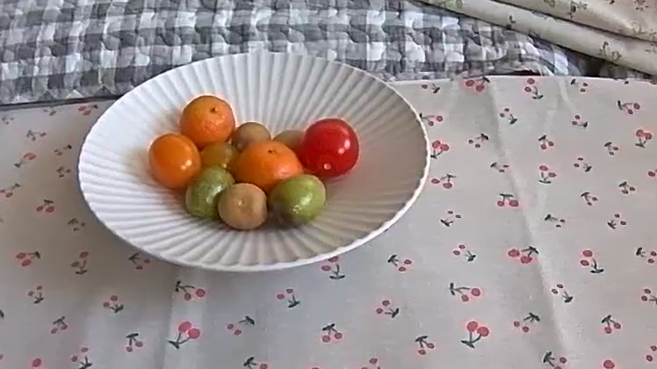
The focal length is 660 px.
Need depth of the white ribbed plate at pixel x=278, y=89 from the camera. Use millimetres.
466 mm
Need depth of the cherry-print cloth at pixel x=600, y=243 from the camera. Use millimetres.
374 mm
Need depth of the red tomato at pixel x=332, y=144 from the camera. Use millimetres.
398 mm
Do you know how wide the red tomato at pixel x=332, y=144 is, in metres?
0.036 m
